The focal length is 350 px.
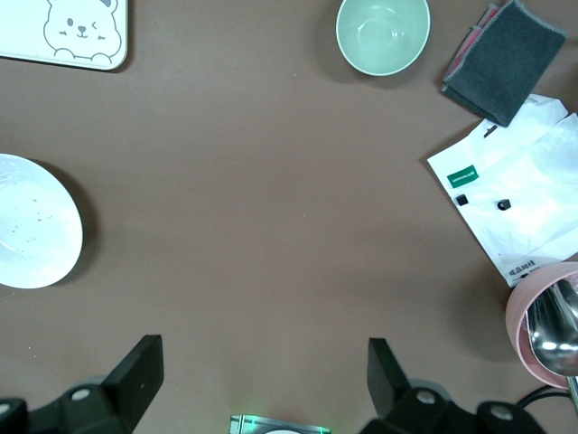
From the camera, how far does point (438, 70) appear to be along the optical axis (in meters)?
0.51

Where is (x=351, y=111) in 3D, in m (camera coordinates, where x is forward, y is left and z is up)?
(0.527, -0.091, 0.161)

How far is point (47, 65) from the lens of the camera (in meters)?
0.53

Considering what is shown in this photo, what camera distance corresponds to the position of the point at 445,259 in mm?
577

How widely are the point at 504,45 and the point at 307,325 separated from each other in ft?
1.72

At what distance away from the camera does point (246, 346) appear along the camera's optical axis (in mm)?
634

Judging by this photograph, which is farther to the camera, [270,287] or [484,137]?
[270,287]

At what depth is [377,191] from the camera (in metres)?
0.55

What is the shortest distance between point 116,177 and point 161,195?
0.08m

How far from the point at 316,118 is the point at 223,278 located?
30.6cm

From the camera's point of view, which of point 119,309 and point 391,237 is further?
point 119,309

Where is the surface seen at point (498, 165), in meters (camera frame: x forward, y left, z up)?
(0.531, -0.316, 0.080)

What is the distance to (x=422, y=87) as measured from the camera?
51.4 centimetres

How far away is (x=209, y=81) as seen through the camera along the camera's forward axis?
52.5 cm

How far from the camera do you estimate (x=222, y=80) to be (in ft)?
1.72

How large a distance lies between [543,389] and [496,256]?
0.917 ft

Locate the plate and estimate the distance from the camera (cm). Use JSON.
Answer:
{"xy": [32, 221], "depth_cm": 58.5}

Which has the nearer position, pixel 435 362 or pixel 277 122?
pixel 277 122
